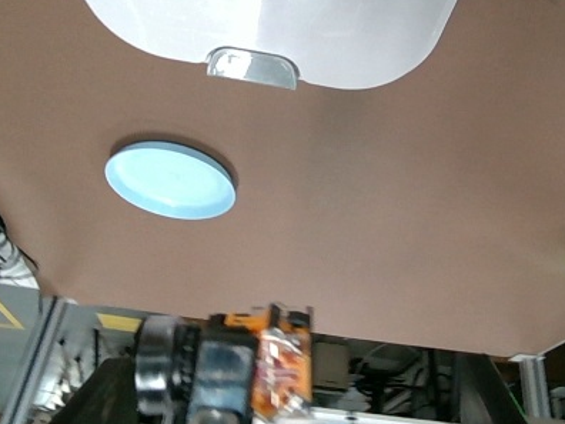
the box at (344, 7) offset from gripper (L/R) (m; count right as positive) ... 0.019
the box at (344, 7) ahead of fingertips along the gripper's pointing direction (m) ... 0.197
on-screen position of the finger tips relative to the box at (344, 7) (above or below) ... below
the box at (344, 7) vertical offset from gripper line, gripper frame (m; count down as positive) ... -0.136
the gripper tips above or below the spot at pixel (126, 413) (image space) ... above
